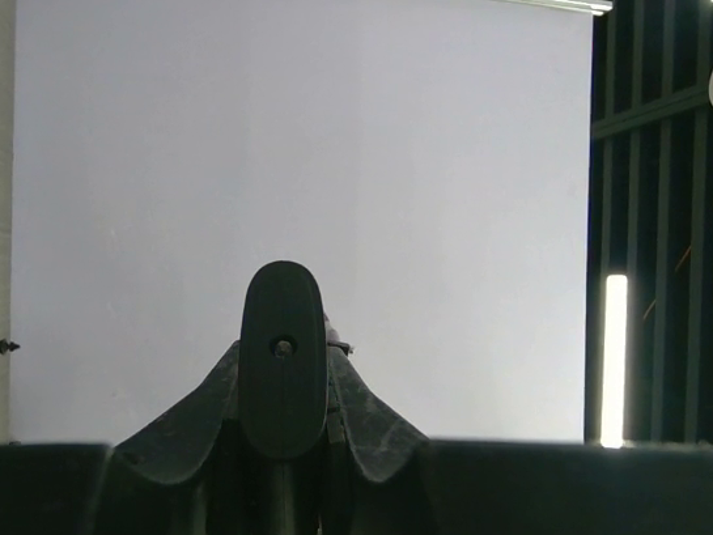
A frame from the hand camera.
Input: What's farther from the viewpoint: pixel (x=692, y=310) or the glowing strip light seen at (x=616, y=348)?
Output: glowing strip light seen at (x=616, y=348)
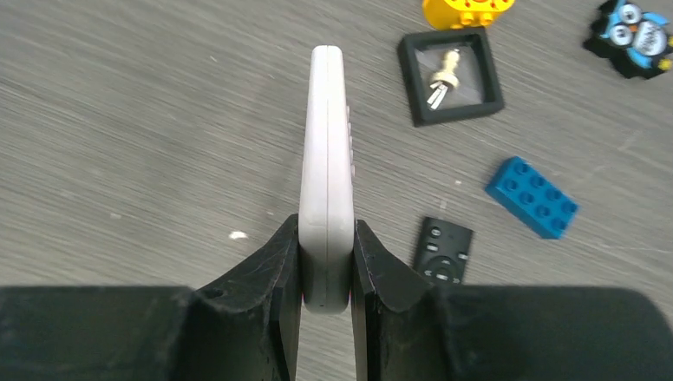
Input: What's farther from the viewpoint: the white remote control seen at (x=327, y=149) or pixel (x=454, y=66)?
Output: pixel (x=454, y=66)
